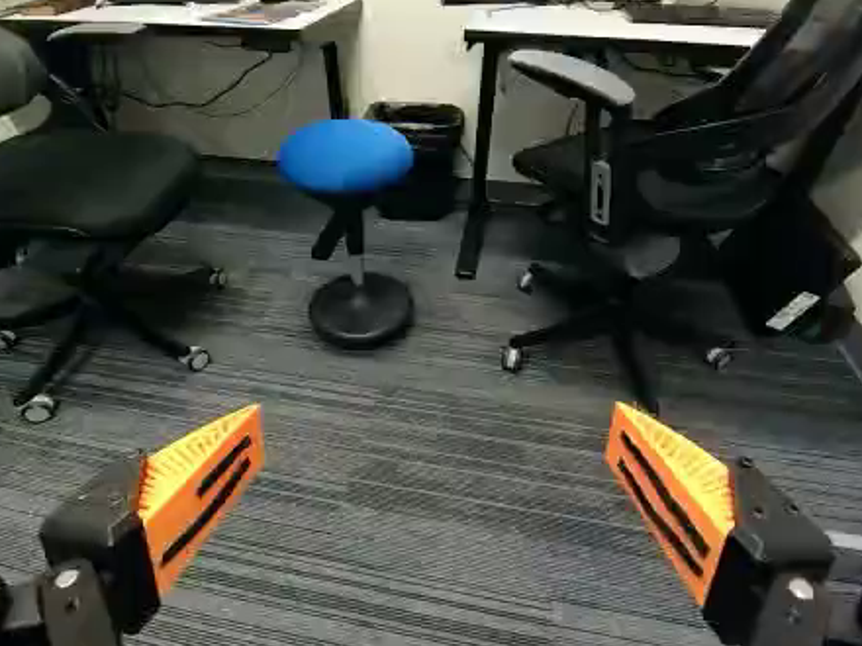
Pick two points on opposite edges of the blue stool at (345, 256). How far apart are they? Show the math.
True span ~ 61.0 cm
Edges: (345, 120), (345, 347)
Apparent span = 347 - 120 = 227 px
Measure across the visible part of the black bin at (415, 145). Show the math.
True span ~ 45.9 cm
Edges: (415, 102), (415, 220)
Apparent span = 220 - 102 = 118 px
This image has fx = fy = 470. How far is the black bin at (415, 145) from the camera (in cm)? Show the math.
Distance = focal length * true span / apparent span = 470 * 45.9 / 118 = 182.8 cm
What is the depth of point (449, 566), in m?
0.946
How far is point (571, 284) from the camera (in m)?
1.617
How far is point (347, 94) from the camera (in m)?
1.953
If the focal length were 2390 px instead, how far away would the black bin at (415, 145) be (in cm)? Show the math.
Distance = focal length * true span / apparent span = 2390 * 45.9 / 118 = 929.7 cm
